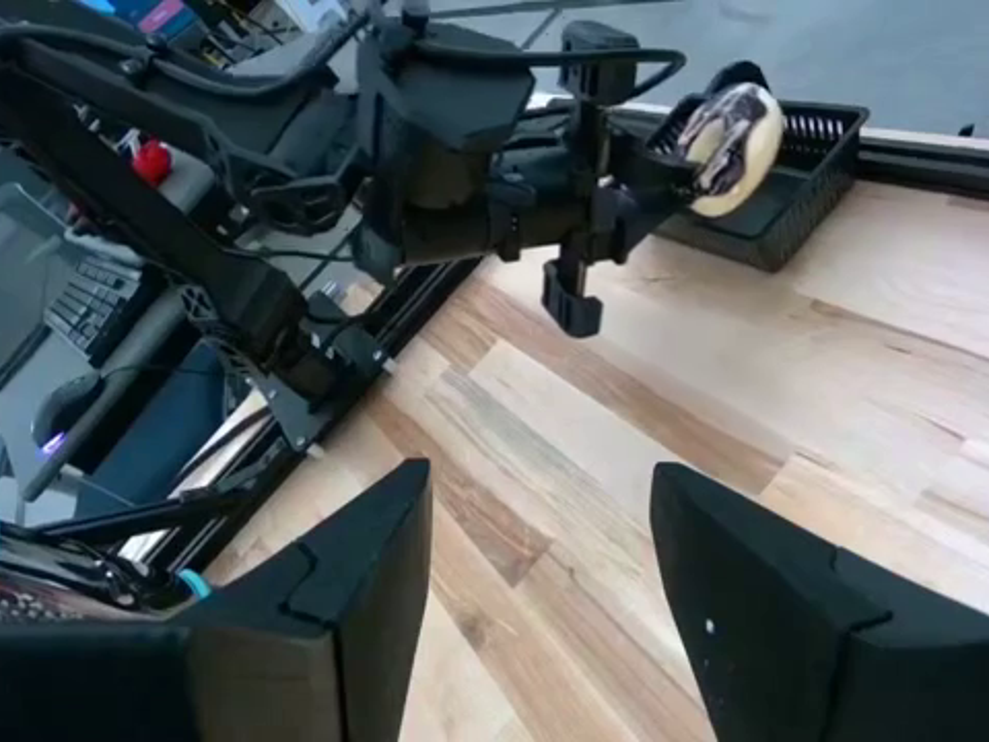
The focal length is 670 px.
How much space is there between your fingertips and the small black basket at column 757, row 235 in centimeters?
37.0cm

